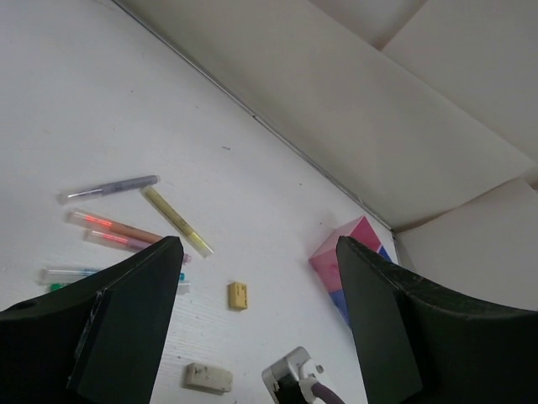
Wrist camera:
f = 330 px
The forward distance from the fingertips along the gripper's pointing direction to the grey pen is 6 inches.
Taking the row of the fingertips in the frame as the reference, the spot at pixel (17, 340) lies below it.
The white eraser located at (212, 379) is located 11 inches from the end effector's fingertips.
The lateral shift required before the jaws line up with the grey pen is 7 inches left.
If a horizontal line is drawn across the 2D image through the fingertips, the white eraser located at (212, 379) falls below it.
